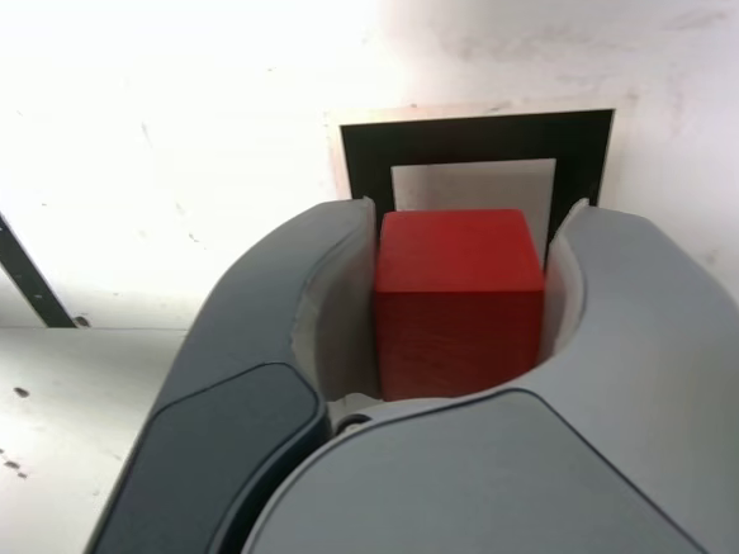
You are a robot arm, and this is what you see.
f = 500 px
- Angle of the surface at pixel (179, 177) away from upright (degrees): 90 degrees
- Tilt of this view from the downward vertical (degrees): 41 degrees
